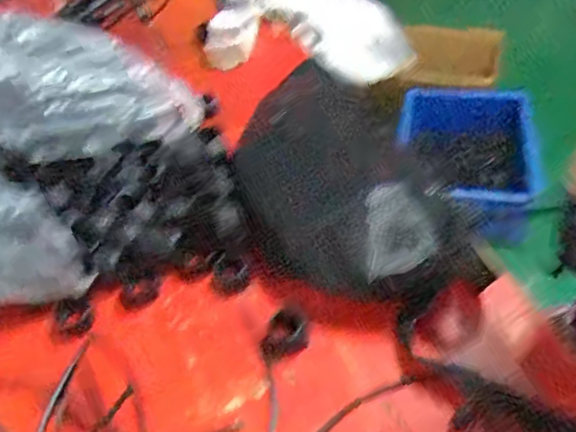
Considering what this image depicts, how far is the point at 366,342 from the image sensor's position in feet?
1.309

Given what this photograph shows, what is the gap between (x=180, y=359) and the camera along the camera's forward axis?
0.412 metres

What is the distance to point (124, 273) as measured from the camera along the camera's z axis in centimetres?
45.8

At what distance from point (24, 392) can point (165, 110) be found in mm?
309

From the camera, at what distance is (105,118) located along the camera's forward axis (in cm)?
55.0

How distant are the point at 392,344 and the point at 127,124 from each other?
349 mm

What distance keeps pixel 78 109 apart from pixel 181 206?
16.3 cm

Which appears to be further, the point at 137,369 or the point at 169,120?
the point at 169,120

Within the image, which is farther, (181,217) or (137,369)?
(181,217)

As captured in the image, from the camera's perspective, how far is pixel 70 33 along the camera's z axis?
62.6cm

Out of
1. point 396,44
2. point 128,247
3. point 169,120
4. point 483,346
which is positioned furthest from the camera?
point 396,44

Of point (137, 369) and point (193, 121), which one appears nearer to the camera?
point (137, 369)

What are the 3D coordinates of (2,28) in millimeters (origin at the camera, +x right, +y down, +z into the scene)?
(-308, -202, 581)

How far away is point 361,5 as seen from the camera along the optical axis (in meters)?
1.516

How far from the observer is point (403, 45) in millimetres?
1590

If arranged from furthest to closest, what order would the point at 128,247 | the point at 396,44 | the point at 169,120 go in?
1. the point at 396,44
2. the point at 169,120
3. the point at 128,247

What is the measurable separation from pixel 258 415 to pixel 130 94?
36.4 centimetres

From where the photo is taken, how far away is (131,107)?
22.21 inches

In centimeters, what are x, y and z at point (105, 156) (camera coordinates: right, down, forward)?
(-18.4, -6.0, 54.5)

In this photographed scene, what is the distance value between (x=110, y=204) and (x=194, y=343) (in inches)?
6.03

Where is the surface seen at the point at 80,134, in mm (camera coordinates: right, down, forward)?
(-208, -82, 541)

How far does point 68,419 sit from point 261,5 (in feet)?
2.155

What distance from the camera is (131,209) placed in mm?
483
